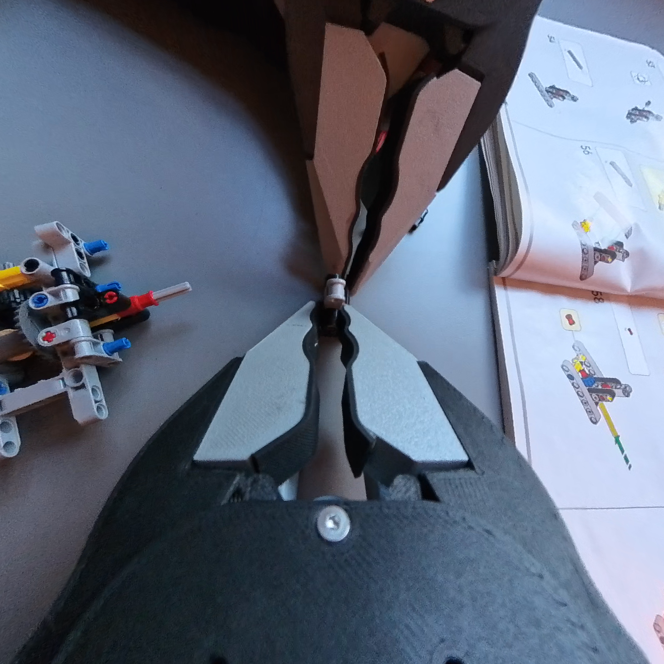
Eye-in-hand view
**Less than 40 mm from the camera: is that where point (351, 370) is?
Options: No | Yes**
No

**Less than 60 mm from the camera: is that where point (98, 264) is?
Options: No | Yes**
No

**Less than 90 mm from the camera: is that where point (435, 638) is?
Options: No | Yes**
Yes

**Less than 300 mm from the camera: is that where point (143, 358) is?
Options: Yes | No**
Yes

